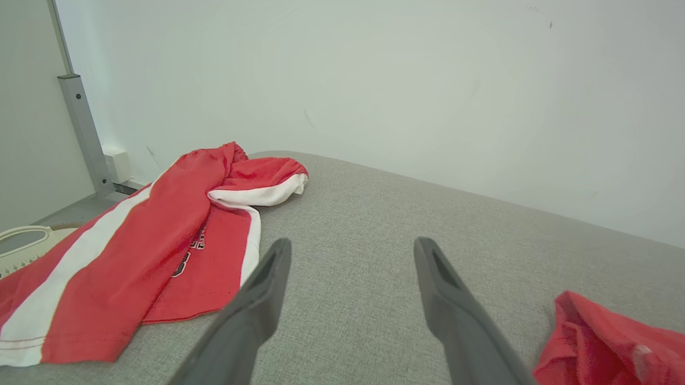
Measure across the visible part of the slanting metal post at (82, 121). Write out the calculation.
Physical size ≈ 30.5 cm
Edges: (68, 74), (106, 195)
Apparent size = √((106 − 68)² + (195 − 74)²) = 127 px
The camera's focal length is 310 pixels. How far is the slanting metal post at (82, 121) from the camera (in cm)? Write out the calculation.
Distance = focal length × physical size / apparent size = 310 × 30.5 / 127 = 74.4 cm
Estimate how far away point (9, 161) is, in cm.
62.0
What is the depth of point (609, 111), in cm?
50.4
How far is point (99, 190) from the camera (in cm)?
83.0
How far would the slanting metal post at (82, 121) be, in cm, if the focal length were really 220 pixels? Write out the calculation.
Distance = focal length × physical size / apparent size = 220 × 30.5 / 127 = 52.8 cm
